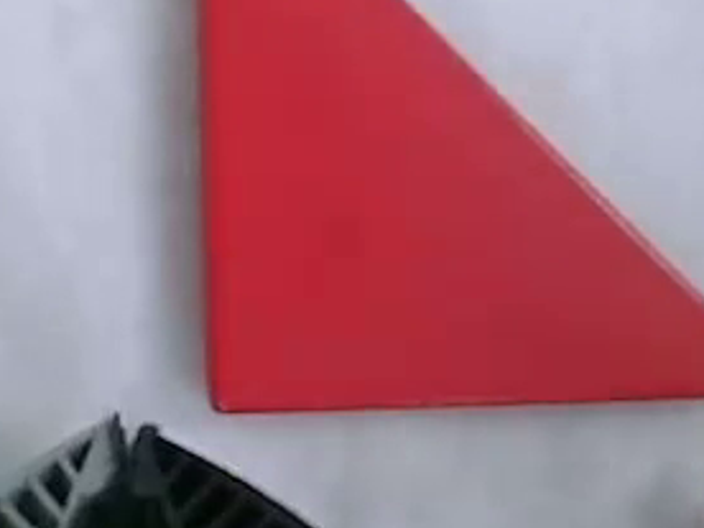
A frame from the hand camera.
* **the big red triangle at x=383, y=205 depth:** 12.8cm
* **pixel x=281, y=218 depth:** 12.6cm
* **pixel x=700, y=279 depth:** 14.5cm
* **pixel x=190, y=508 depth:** 11.0cm
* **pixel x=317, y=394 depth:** 12.6cm
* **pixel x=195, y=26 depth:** 13.2cm
